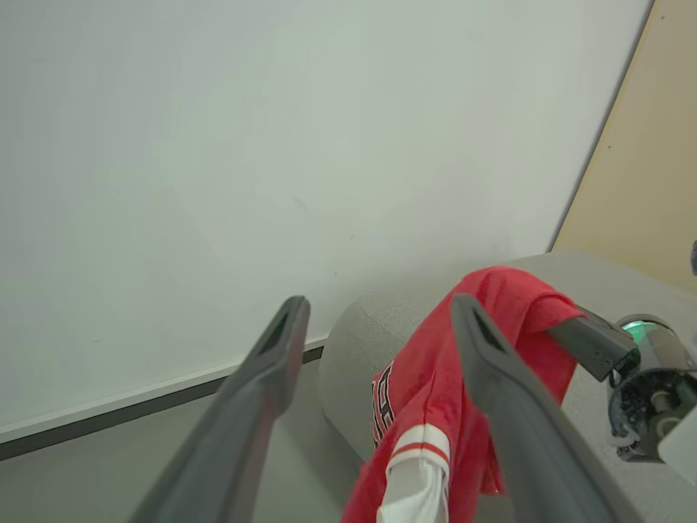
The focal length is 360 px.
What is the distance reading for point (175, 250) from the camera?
2.026 ft

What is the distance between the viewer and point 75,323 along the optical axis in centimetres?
56.6

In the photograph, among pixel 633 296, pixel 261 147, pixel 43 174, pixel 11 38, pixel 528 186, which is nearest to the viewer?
pixel 11 38

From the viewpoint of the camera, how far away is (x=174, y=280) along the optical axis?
0.636 m

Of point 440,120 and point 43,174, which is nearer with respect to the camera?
point 43,174

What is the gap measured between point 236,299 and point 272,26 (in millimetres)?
485

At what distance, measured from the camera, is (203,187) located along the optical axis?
606mm

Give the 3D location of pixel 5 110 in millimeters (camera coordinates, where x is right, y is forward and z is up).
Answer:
(-408, 430, 180)

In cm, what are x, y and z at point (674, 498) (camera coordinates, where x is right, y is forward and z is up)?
(36.1, 33.8, -26.3)

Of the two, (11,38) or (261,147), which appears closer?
(11,38)

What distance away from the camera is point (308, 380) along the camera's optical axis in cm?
87.0

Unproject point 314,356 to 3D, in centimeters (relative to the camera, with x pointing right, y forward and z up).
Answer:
(-8.8, 91.4, -24.6)

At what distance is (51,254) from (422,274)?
86.8cm

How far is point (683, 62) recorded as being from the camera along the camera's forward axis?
1.151 meters

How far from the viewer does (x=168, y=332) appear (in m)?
0.667

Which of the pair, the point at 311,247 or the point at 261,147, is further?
the point at 311,247

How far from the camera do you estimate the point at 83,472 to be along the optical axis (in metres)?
0.591

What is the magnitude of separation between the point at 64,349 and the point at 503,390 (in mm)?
704

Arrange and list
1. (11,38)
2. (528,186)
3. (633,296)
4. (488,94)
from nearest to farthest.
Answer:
1. (11,38)
2. (633,296)
3. (488,94)
4. (528,186)

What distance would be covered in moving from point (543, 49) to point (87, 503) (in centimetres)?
147.1

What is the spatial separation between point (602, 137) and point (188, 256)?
5.245 ft

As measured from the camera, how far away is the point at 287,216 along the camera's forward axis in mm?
721

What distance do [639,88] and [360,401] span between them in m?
1.570
